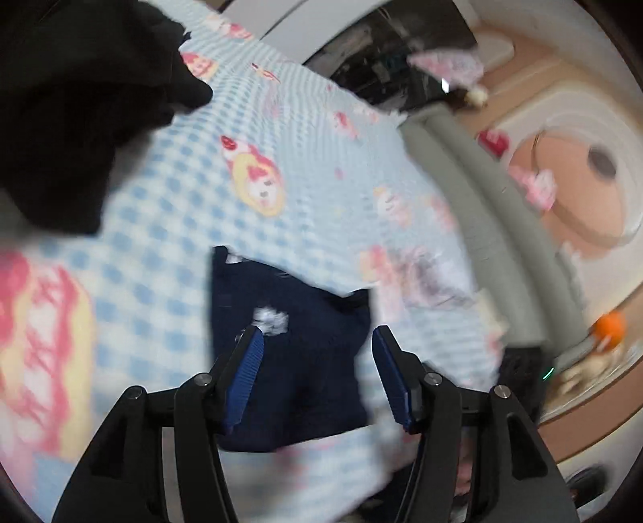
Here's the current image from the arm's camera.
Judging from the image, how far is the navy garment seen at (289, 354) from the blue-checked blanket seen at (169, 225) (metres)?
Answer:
~0.166m
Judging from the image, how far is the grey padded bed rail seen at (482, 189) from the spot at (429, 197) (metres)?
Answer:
~0.350m
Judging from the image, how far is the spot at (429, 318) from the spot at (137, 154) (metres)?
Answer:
~0.614m
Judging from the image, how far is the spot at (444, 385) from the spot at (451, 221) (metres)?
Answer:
~1.078m
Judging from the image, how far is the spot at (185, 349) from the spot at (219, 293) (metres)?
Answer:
~0.063m
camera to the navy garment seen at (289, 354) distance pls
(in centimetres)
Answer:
~22.8cm
